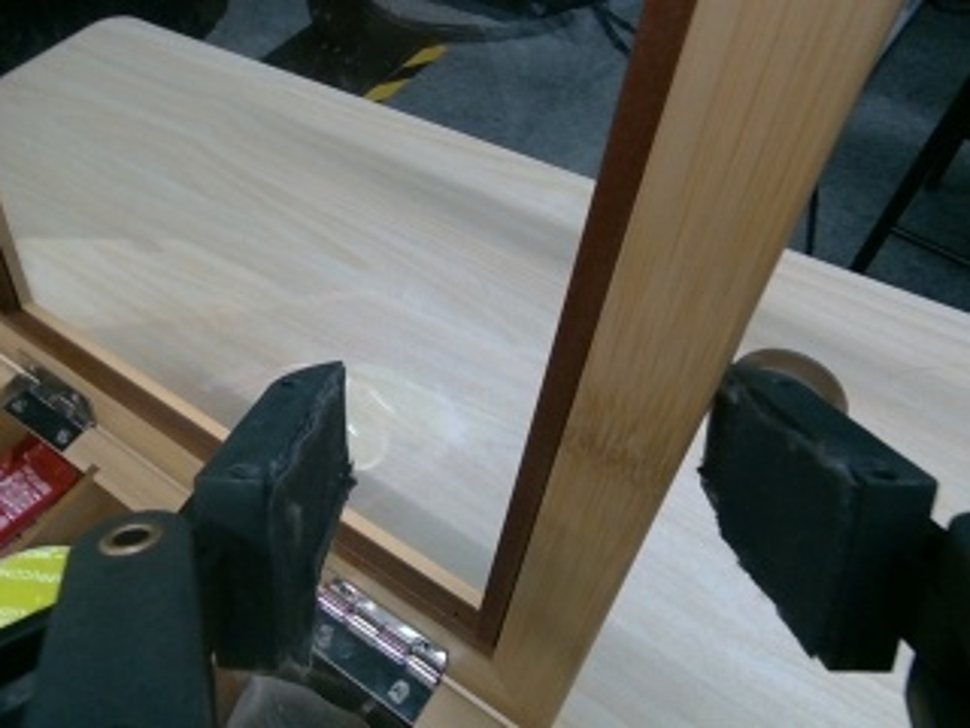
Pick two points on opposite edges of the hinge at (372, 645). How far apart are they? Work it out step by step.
Real size ≈ 1.8 cm
Edge pixels: (349, 678), (393, 617)
Apparent size = sqrt((393 - 349)^2 + (678 - 617)^2) = 75 px
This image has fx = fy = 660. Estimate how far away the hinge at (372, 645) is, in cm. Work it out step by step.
Depth = focal length * real size / apparent size = 660 * 1.8 / 75 = 15.8 cm
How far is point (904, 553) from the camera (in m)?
0.068
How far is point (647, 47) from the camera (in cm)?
6.1
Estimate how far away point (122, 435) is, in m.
0.201
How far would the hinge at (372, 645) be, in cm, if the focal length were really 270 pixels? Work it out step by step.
Depth = focal length * real size / apparent size = 270 * 1.8 / 75 = 6.5 cm
